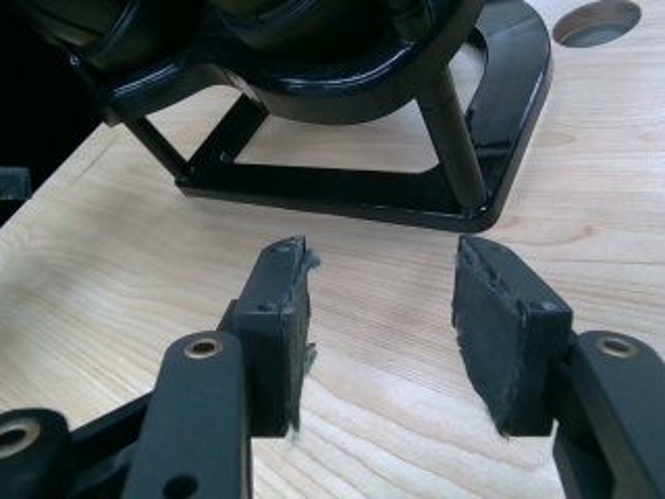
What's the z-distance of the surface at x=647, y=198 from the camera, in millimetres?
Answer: 198 mm
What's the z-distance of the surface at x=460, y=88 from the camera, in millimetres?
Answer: 304 mm
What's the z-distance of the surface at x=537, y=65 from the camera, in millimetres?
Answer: 265 mm
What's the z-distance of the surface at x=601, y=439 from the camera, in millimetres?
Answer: 58 mm
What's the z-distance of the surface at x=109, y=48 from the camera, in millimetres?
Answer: 249 mm
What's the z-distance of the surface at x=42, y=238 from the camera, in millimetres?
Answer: 461 mm
